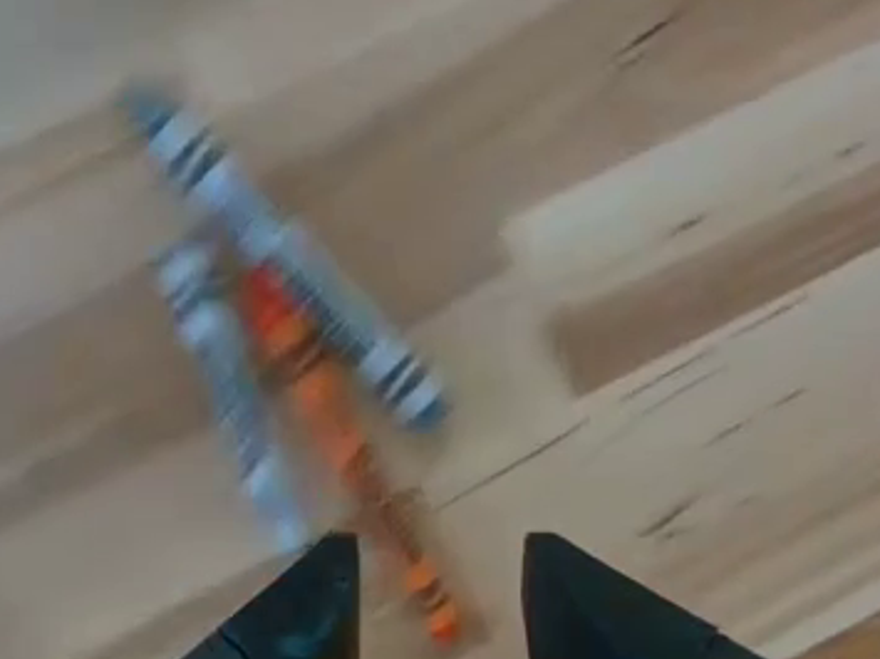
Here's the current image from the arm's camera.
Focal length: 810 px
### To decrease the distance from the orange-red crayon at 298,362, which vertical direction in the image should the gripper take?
up

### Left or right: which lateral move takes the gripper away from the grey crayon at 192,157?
right

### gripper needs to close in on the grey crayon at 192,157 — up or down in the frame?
up

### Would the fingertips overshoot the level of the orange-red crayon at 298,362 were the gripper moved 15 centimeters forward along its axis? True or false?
true

